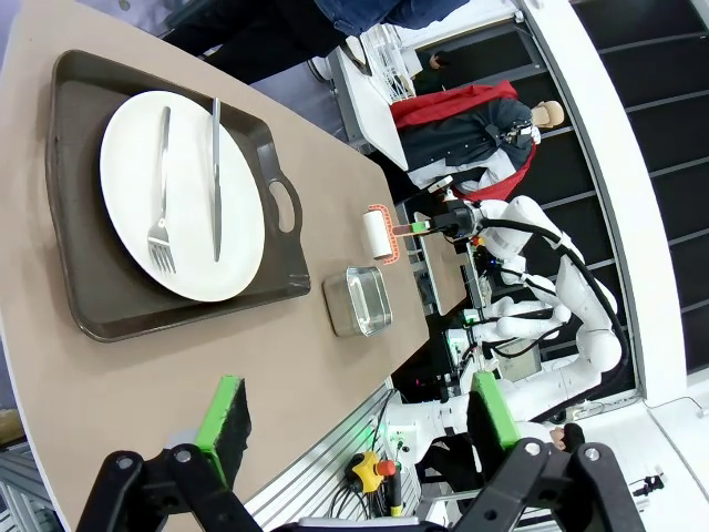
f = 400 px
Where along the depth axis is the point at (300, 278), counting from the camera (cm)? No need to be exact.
62cm
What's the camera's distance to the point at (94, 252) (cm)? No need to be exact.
31cm
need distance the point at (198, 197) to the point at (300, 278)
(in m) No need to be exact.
0.22m
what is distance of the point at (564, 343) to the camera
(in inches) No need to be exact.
176in
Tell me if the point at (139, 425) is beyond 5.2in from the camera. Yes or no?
Yes
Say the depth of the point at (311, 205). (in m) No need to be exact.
0.75m
